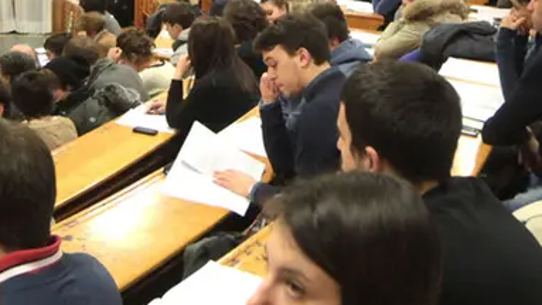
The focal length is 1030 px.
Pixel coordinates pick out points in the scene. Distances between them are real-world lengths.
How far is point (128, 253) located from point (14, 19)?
42.5 ft

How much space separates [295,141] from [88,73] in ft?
9.40

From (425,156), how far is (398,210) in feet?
2.15

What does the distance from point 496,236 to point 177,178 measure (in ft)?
5.84

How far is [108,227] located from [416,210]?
5.95 feet

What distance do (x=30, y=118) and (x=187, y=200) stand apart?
188 cm

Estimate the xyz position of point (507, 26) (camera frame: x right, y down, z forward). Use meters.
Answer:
(0.96, -0.52, 4.24)

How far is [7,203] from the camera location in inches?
89.6

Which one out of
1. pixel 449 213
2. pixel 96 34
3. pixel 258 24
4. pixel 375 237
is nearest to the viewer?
pixel 375 237

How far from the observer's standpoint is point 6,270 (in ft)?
7.30

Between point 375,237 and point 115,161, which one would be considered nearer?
point 375,237

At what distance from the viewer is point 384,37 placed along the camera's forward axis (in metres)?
5.53

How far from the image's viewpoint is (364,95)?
7.26 feet

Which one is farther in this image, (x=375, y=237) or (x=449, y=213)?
(x=449, y=213)

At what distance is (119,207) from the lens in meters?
3.40

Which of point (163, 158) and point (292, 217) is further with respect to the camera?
point (163, 158)

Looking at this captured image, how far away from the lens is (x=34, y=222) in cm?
232

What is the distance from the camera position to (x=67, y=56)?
631 centimetres

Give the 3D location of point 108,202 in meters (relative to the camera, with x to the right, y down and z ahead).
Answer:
(-0.56, 0.17, 3.49)

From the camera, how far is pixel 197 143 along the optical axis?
3656 millimetres

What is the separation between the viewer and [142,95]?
234 inches

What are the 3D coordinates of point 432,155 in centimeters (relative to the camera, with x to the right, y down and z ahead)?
(34, 1, 216)

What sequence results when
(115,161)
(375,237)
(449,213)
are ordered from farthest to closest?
1. (115,161)
2. (449,213)
3. (375,237)
